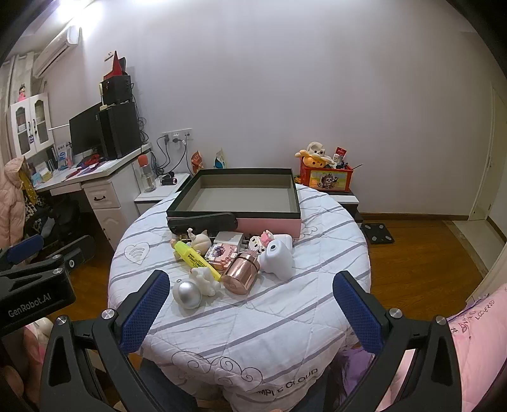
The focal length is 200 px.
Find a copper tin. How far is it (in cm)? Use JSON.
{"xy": [241, 277], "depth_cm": 27.4}
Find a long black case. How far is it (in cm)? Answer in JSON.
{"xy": [203, 222], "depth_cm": 37.0}
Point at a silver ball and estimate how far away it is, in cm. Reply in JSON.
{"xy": [187, 295], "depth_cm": 25.1}
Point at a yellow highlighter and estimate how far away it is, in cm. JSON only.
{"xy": [196, 260], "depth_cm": 31.5}
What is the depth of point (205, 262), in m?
0.315
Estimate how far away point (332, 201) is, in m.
0.489
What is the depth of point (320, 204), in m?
0.480
